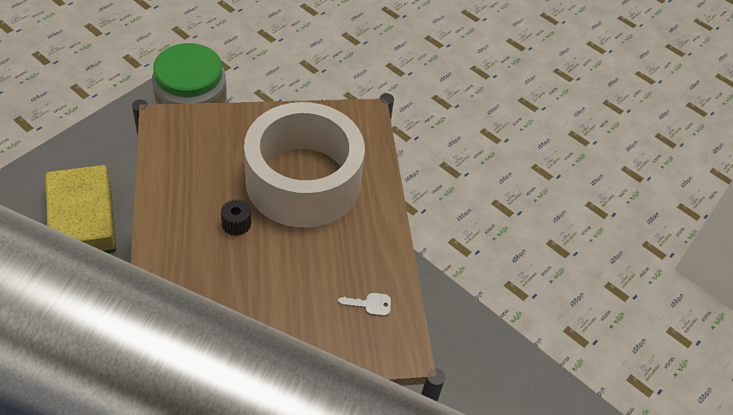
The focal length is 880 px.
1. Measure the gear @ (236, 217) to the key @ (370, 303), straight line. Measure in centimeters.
13.3
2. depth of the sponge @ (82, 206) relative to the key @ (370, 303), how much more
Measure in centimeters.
26.9
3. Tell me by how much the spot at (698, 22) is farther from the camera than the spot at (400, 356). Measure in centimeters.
203.6
